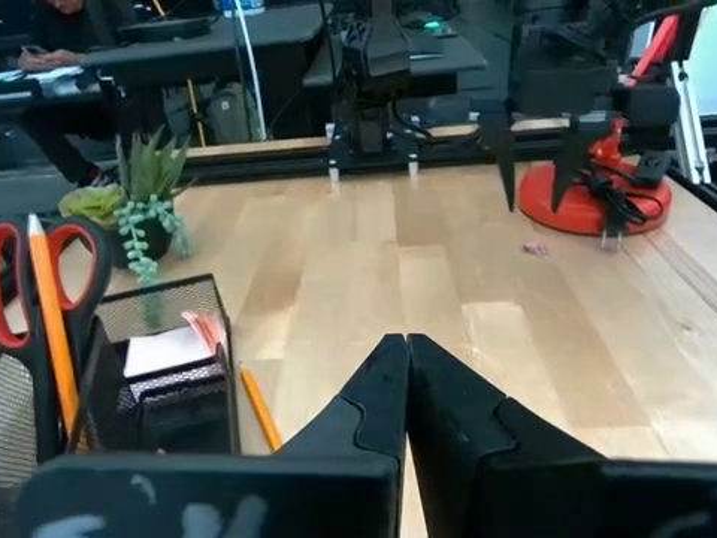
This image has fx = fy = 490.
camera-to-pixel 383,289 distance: 429 mm
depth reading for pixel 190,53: 905 mm
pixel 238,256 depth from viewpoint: 500 mm
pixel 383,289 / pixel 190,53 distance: 723 mm
